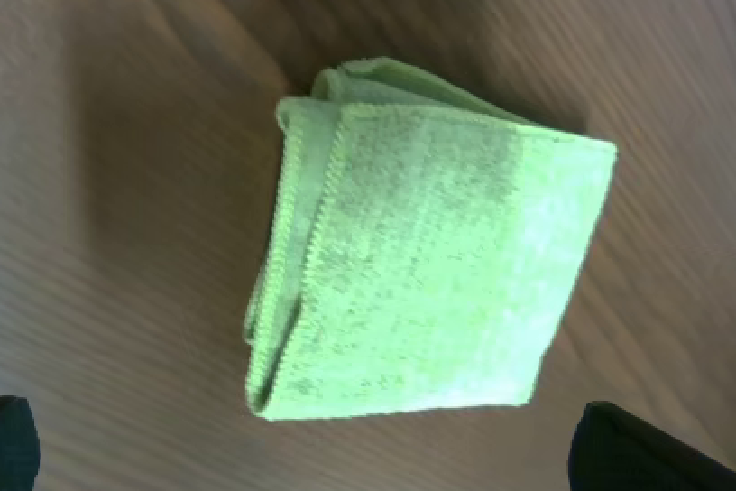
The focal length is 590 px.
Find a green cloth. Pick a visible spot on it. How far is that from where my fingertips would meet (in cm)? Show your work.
Where the fingertips would meet: at (292, 431), depth ≈ 9.5 cm
Green cloth: at (441, 195), depth ≈ 20.6 cm
Ahead = object depth - fingertip depth = 20.6 - 9.5 = 11.1 cm
Right of the fingertips ≈ 5.1 cm
Down from the fingertips ≈ -4.3 cm
Straight-line distance = √(ahead² + right² + down²) = √(11.1² + 5.1² + (-4.3)²) = 13.0 cm
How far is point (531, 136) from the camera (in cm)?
21.6
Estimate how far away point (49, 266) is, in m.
0.189
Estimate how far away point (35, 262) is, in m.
0.187
